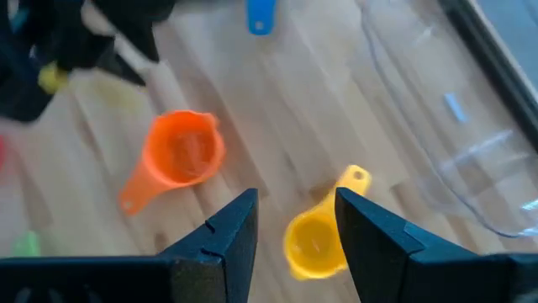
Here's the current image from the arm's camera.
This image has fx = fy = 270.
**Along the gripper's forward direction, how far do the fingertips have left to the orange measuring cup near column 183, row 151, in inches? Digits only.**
9.3

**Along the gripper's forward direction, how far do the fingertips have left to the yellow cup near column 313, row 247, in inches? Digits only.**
7.0

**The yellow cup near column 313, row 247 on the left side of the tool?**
No.

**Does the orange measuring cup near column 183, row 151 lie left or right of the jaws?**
left

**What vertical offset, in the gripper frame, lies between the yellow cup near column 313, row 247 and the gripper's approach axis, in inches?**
6.8 down

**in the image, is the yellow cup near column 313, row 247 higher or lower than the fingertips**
Lower.

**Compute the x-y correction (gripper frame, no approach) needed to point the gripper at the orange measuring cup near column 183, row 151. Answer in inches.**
5.1 left and 2.7 down

